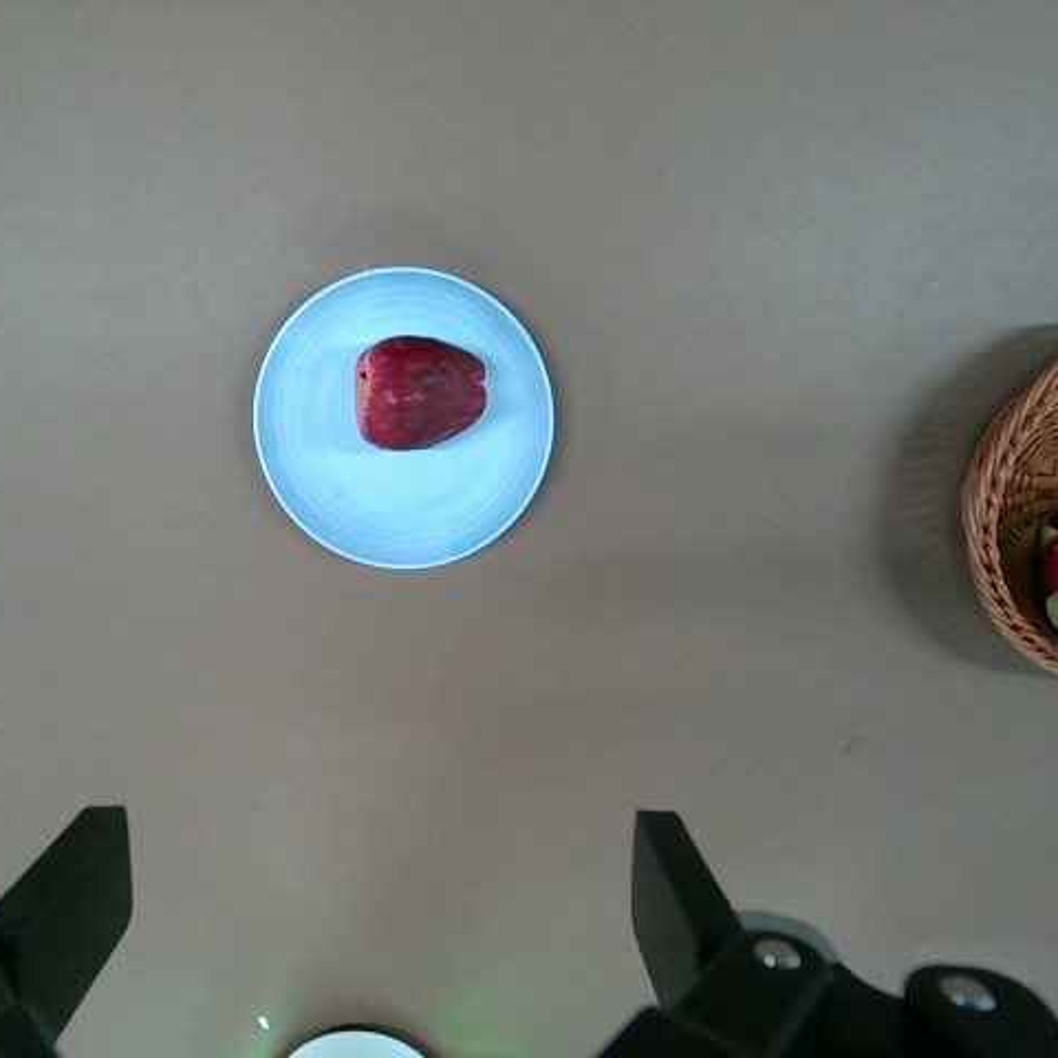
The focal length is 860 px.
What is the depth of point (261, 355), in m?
0.58
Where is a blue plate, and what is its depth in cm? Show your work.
Location: (419, 508)
Opposite edges: (403, 267), (403, 567)
Apparent span = 567 - 267 = 300 px
True span ~ 19.9 cm
Depth = focal length * true span / apparent span = 860 * 19.9 / 300 = 57.0 cm
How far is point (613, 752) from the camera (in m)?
0.64
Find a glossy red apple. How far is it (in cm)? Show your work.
Location: (419, 386)
Opposite edges: (355, 392), (486, 392)
Apparent span = 486 - 355 = 131 px
True span ~ 8.2 cm
Depth = focal length * true span / apparent span = 860 * 8.2 / 131 = 53.8 cm
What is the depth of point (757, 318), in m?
0.57
